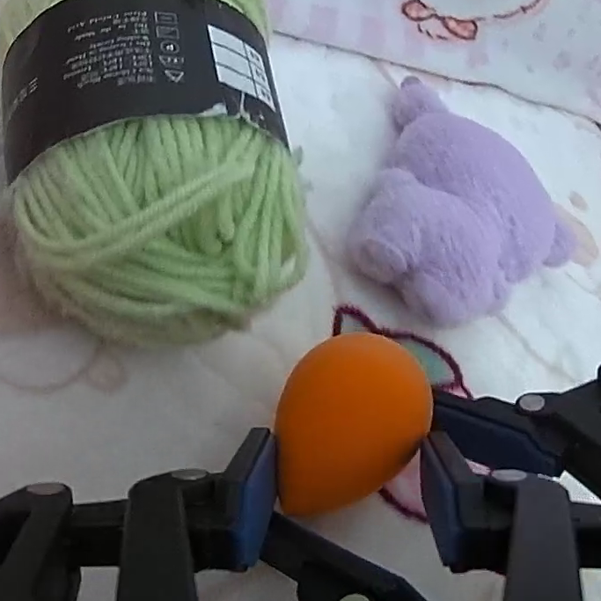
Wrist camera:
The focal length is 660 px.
**Judging by the image, how wide do you think the orange sponge seen at [357, 400] is in centimeters?**
roughly 3.9 cm

**Which one's nearer, the green yarn seen at [162, 229] or the orange sponge seen at [357, 400]?**
the green yarn

**What distance is there between the green yarn seen at [162, 229] and the orange sponge seen at [357, 400] in centimeters?**
roughly 6.3 cm

